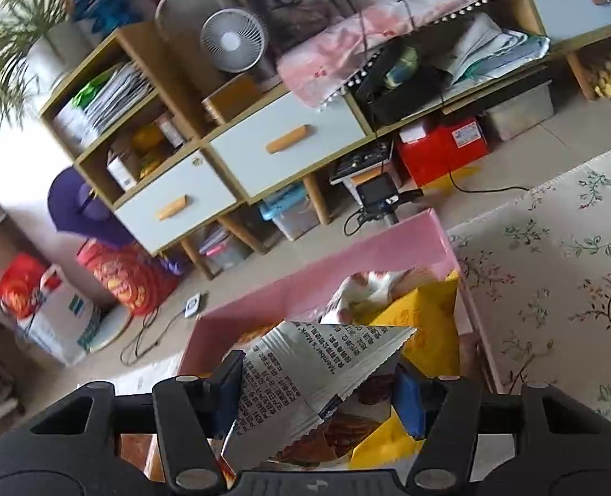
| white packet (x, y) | (294, 380) |
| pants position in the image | Pants not visible |
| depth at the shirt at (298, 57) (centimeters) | Not in this picture |
